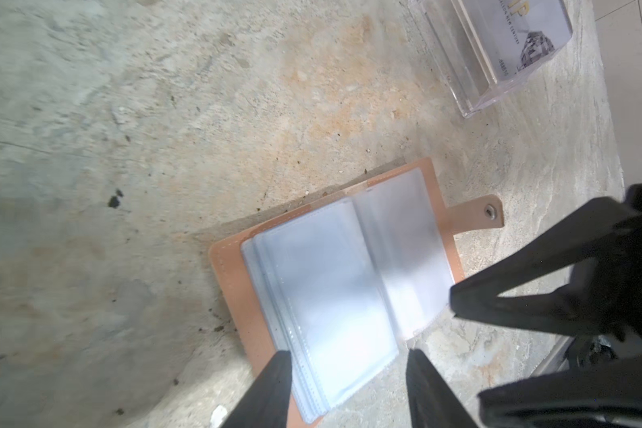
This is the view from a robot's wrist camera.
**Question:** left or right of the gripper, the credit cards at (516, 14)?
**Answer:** Right.

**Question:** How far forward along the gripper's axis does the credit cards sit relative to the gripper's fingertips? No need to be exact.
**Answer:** Approx. 8 in.

